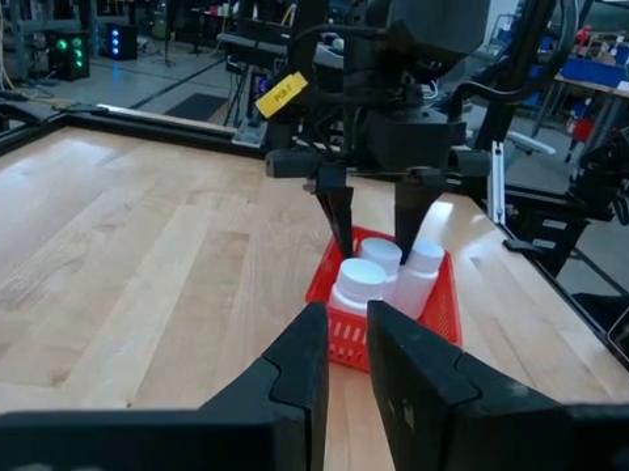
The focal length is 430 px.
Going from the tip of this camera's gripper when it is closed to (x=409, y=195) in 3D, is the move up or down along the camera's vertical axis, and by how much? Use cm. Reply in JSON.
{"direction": "up", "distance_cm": 5.3}

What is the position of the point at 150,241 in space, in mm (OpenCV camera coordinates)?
(-164, 6, 419)

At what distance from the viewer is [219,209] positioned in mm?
514

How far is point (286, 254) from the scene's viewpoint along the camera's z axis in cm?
45.1

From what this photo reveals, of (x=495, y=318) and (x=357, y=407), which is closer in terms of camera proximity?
(x=357, y=407)

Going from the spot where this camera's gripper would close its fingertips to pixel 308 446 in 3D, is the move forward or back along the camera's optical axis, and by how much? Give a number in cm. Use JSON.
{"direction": "back", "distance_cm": 5.1}

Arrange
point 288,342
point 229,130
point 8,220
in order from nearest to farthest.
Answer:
1. point 288,342
2. point 8,220
3. point 229,130

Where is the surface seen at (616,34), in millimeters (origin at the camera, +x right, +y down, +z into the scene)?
(2896, -1931, 4117)

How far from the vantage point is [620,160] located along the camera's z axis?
0.731 metres

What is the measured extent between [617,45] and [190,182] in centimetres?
479.9

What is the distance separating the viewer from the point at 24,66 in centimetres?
336.3

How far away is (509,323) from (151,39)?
540.4cm

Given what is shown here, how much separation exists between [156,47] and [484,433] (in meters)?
5.571

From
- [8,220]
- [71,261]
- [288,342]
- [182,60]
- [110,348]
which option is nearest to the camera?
[288,342]

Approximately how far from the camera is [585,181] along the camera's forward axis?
79.0cm

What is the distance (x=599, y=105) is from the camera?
13.361ft

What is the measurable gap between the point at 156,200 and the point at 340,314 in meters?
0.305

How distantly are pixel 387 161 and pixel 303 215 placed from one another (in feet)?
0.853

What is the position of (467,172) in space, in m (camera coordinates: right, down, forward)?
(0.121, -0.051, 0.341)

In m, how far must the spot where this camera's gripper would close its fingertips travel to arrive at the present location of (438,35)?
0.207

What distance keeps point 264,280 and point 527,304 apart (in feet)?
0.937

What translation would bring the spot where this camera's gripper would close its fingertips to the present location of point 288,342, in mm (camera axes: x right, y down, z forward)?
(-12, 0, -29)

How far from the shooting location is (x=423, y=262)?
1.178ft

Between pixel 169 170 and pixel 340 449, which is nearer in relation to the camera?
pixel 340 449

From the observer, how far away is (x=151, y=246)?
1.353 ft

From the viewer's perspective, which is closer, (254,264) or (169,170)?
(254,264)

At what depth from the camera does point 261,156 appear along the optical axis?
71.7 cm
